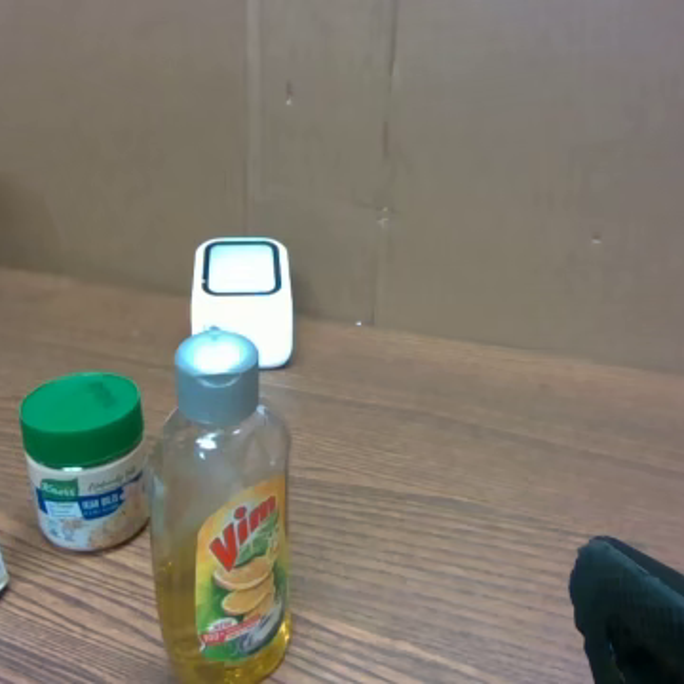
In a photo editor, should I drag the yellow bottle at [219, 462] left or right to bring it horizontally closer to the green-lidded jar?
Left.
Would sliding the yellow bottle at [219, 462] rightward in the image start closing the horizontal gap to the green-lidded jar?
No.
